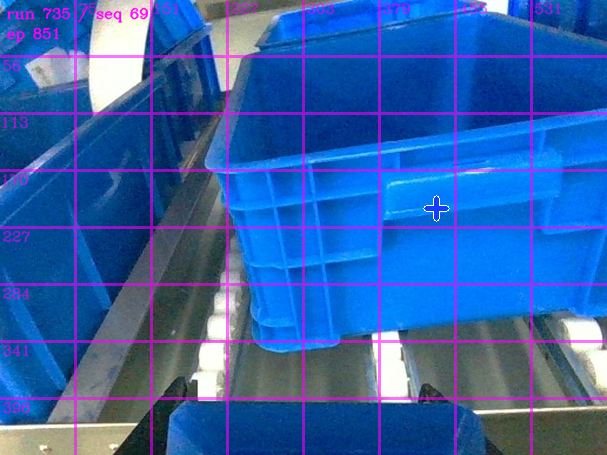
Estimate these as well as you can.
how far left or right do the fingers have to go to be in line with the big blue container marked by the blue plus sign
Right by 0.094 m
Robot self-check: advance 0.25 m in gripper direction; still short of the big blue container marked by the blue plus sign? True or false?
False
